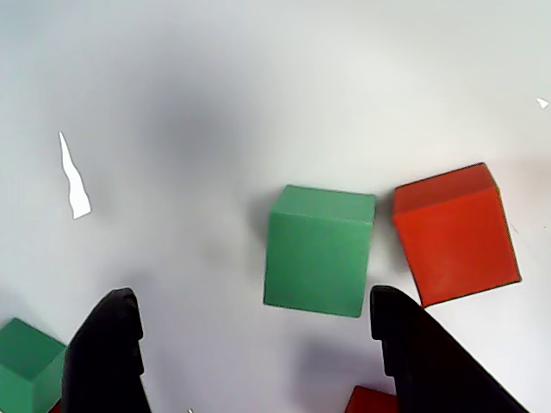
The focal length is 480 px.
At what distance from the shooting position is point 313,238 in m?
0.090

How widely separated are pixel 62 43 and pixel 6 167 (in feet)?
0.140

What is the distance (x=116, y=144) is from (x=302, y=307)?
2.34 inches

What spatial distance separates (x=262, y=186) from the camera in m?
0.104

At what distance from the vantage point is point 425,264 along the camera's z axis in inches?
3.35

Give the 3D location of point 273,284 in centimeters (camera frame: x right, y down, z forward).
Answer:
(-0.7, 1.6, 9.3)

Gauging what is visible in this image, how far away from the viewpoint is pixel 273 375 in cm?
11.6

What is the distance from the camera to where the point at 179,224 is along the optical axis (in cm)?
10.9

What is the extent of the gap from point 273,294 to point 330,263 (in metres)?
0.013

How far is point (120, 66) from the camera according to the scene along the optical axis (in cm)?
10.2

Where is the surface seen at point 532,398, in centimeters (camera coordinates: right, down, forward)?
(6.2, 5.4, 10.7)

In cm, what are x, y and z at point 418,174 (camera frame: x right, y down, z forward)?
(2.3, -0.6, 9.8)

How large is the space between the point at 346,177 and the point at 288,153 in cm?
1.3

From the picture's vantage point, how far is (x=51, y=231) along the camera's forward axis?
117 mm

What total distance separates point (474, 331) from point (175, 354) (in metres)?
0.079

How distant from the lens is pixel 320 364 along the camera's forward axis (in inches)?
4.44

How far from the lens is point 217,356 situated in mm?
117

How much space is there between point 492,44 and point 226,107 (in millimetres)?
59
